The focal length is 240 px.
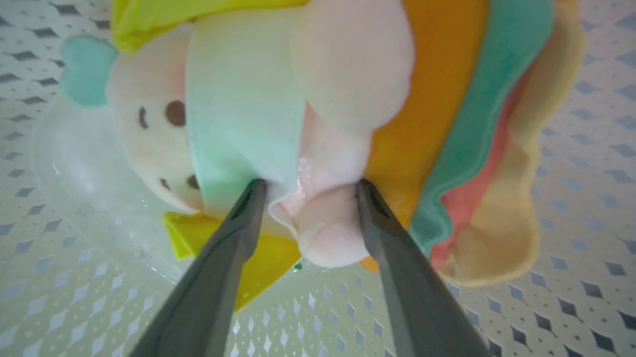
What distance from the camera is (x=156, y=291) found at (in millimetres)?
170

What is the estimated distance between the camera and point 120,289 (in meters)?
0.15

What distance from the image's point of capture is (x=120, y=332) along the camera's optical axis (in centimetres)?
13.9

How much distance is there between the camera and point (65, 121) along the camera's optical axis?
14.0cm

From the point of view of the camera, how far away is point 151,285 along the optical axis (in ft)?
0.56

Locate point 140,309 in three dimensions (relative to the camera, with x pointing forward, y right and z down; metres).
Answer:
(0.155, -0.116, 0.080)

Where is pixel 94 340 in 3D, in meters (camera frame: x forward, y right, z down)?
(0.128, -0.123, 0.086)

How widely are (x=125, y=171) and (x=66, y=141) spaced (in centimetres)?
3.6

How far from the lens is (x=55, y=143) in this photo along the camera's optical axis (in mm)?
143

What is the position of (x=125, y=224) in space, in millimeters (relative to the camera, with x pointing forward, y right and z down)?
(171, -137, 27)

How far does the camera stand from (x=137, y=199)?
0.17 m

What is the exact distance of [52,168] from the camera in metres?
0.14

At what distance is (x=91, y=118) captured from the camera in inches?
5.61
